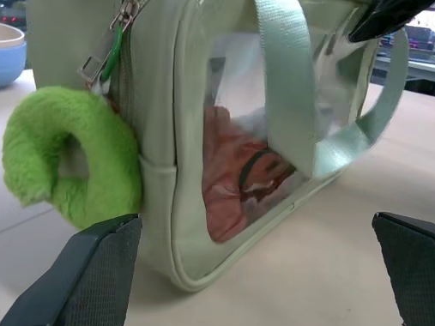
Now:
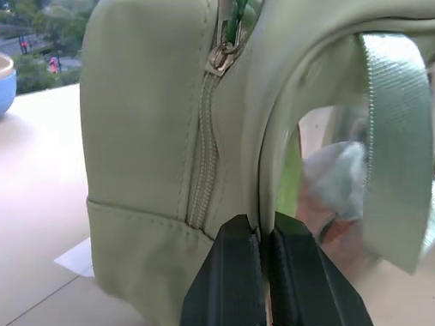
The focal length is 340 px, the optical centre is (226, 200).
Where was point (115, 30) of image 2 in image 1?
out of view
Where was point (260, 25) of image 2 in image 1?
out of view
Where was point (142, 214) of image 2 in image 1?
hidden
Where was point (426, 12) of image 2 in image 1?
out of view
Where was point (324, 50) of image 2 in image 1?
out of view
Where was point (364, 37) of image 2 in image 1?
out of view
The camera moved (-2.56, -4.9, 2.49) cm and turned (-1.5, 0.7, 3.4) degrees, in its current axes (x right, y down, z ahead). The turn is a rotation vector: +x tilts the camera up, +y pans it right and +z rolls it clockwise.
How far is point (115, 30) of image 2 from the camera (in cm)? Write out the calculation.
Match in image 1: out of view, so can't triangulate
Depth ≈ 11.6 cm
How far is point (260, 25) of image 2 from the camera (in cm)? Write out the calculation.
Match in image 1: out of view, so can't triangulate
Depth ≈ 9.2 cm
